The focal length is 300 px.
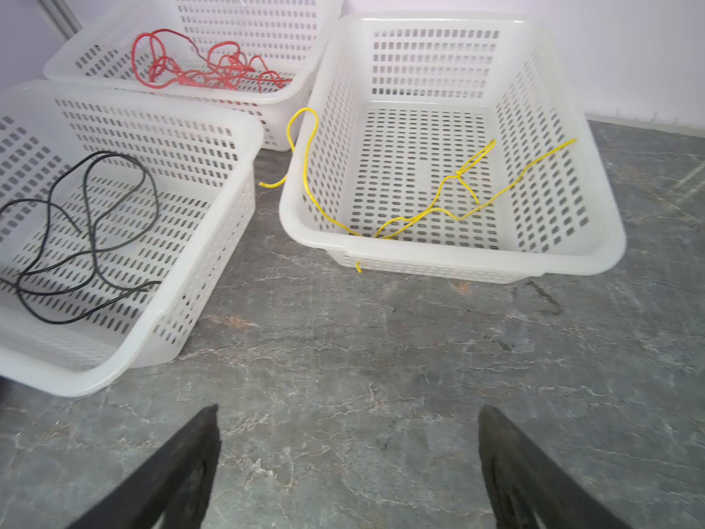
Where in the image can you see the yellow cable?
(423, 214)

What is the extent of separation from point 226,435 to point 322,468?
88 millimetres

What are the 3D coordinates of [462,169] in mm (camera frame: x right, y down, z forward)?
(136, -111, 366)

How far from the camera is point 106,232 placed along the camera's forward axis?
36.2cm

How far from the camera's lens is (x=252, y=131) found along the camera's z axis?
295mm

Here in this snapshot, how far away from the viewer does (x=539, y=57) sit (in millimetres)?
344

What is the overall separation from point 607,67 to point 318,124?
43.5cm

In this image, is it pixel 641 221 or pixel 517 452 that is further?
pixel 641 221

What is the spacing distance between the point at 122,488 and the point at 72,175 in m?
0.50

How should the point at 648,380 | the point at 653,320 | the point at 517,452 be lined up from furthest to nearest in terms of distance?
the point at 653,320
the point at 648,380
the point at 517,452

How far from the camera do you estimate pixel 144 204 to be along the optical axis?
1.253ft

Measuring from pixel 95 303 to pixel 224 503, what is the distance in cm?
24.0

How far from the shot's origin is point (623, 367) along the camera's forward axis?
279 millimetres

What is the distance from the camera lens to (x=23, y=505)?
9.73 inches

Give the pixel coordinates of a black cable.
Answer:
(89, 229)

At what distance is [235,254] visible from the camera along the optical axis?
348 mm

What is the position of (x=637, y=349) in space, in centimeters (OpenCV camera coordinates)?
(26.7, 7.4, 28.5)

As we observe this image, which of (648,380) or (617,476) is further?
(648,380)

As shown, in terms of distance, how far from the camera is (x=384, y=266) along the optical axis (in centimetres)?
30.0
